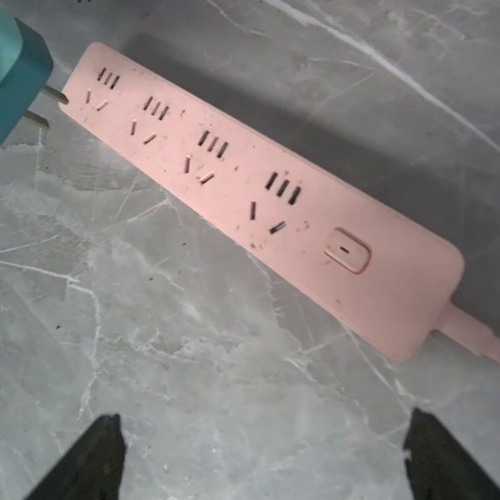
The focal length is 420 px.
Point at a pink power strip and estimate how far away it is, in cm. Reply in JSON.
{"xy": [256, 189], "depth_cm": 17.9}
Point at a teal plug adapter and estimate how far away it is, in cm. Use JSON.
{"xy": [6, 89], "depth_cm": 14.6}
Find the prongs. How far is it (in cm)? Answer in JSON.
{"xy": [58, 96], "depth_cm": 24.9}
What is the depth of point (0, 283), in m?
0.274
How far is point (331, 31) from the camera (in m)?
0.218
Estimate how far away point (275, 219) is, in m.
0.173
